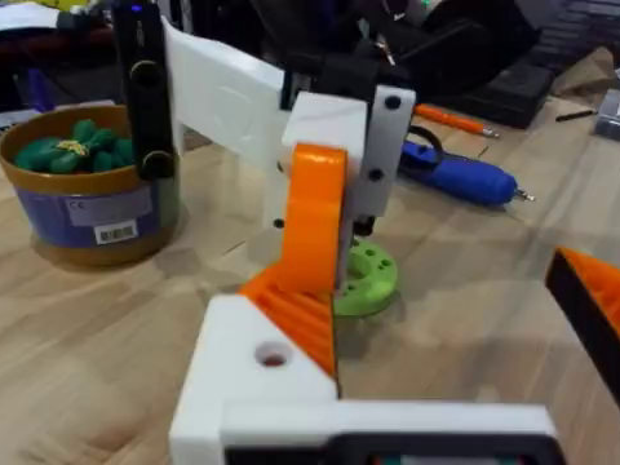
Which one is farther, camera-wise: the spot at pixel (x=579, y=425) or the spot at pixel (x=1, y=150)? spot at pixel (x=1, y=150)
Checking: how far is the spot at pixel (x=175, y=344) from my camera right now? Answer in mm. Roughly is fine. Just the number. 358
Which one is closer to the lens, the spot at pixel (x=41, y=184) or the spot at pixel (x=326, y=169), in this image? spot at pixel (x=326, y=169)
Where along the depth axis is the spot at pixel (x=291, y=92), counting from the camera? Answer in mm. Roughly is fine. Just the number. 239
How far does the camera sit from the spot at pixel (x=61, y=381)? Answer in mm. Roughly is fine. Just the number. 327
Find the distance between the spot at pixel (x=61, y=381) and the spot at pixel (x=291, y=92). Answer in mm. Roughly is fine. Just the number. 250
